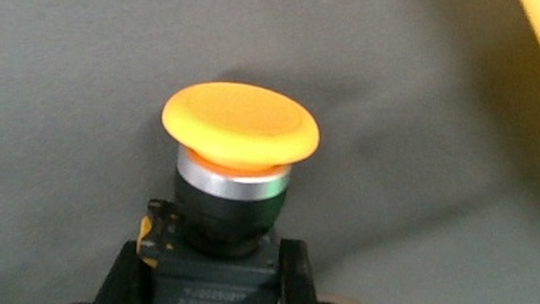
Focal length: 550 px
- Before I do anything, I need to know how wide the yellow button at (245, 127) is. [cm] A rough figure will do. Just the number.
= 4
